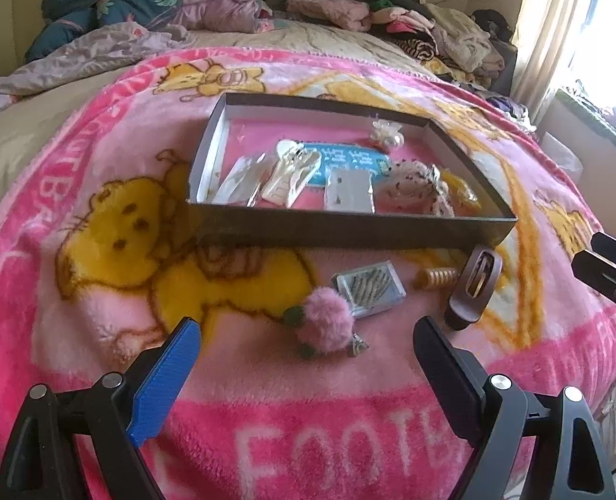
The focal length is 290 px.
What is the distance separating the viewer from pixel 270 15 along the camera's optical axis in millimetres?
1276

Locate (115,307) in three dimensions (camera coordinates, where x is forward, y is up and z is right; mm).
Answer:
(155, -37, -122)

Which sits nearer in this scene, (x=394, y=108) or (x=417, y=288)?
(x=417, y=288)

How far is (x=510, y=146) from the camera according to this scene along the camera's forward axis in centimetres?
50.6

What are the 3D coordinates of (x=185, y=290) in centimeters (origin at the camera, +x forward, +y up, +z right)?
(18.7, -2.8, -8.4)

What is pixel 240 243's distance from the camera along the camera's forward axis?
21.5 centimetres

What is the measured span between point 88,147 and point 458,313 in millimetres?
423

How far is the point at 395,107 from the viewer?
487 millimetres

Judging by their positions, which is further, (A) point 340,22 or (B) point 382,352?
(A) point 340,22

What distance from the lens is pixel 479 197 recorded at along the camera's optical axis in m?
0.30

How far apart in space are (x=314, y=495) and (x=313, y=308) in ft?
0.39

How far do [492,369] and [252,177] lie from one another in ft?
0.84

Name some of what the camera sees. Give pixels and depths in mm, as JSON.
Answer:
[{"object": "fluffy pink pompom clip", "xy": [325, 324], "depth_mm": 163}, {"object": "ridged cream-coloured clip", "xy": [438, 278], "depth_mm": 216}]

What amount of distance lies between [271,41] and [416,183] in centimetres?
89.3

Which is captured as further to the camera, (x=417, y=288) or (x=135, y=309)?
(x=417, y=288)

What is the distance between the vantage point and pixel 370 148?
348 millimetres

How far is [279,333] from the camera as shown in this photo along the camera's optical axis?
184 millimetres

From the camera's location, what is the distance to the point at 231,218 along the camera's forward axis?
7.56 inches
